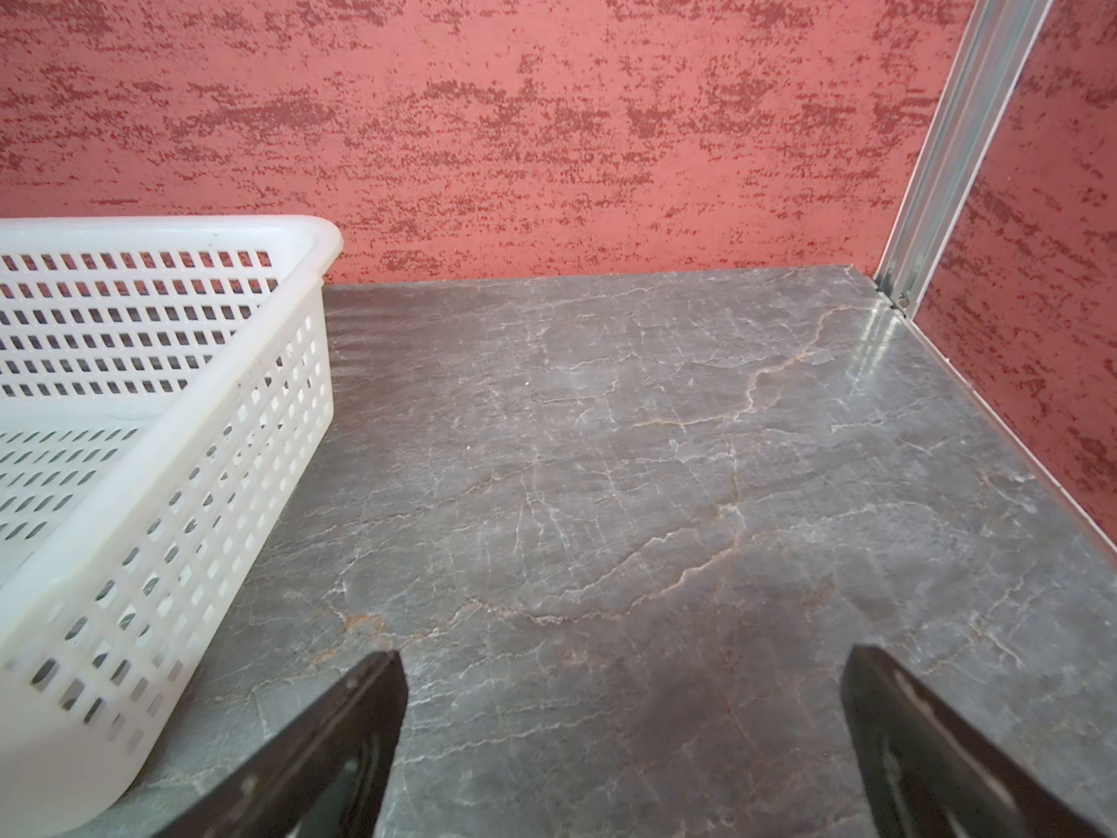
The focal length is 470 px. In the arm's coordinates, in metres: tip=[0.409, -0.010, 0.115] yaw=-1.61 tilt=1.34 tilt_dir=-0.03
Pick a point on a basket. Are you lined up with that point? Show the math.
Basket: at (144, 391)
Where the gripper would land, going straight down: (627, 821)
Error right in the image ≈ -0.295 m
Error up in the image ≈ 0.186 m
Image right, in the arm's axes = (cos(yaw), sin(yaw)) = (cos(-1.61), sin(-1.61)) = (-0.039, -0.999)
Image up, in the arm's axes = (-sin(yaw), cos(yaw)) = (0.999, -0.039)
Move = error right · image right + error up · image up = -0.295 · (-0.039, -0.999) + 0.186 · (0.999, -0.039) = (0.197, 0.287) m
New position = tip + move = (0.409, -0.010) + (0.197, 0.287) = (0.606, 0.277) m
Length of the move = √(0.197² + 0.287²) = 0.348 m
Lined up (within 0.02 m)? 0.348 ≥ 0.02, so no
